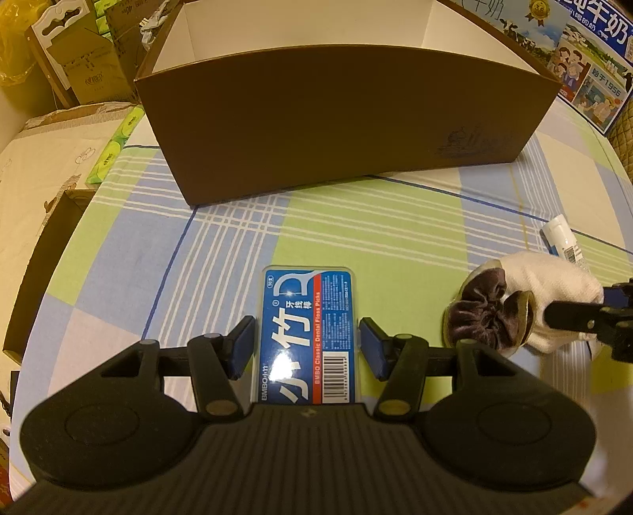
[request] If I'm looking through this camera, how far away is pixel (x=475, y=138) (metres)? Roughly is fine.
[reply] Around 0.22 m.
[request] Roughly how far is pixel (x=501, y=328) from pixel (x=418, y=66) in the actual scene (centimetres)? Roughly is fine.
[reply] 17 cm
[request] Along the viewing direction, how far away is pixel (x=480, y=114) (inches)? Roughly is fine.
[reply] 8 in or so.
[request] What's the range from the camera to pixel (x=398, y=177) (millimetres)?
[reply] It's about 245 mm away.
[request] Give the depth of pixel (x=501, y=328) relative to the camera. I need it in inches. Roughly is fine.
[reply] Estimated at 6 in.
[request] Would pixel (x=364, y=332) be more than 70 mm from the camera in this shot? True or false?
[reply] true
